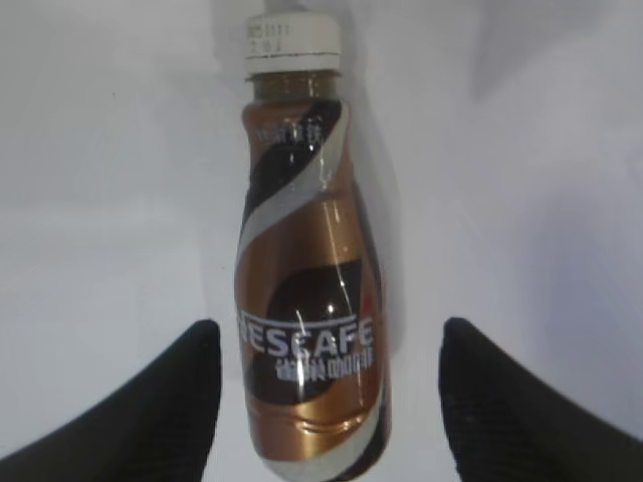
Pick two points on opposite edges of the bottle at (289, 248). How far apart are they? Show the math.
Physical span ≈ 4.7 cm
Edges: (238, 254), (372, 240)
Apparent span = √((372 − 238)² + (254 − 240)²) = 135 px
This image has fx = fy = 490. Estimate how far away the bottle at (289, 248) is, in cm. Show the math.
Depth = focal length × physical span ÷ apparent span = 490 × 4.7 ÷ 135 = 17.1 cm
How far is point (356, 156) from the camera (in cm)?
20.0
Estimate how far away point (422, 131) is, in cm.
19.6
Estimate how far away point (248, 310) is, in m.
0.170
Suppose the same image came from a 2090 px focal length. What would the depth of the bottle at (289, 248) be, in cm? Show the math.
Depth = focal length × physical span ÷ apparent span = 2090 × 4.7 ÷ 135 = 72.8 cm
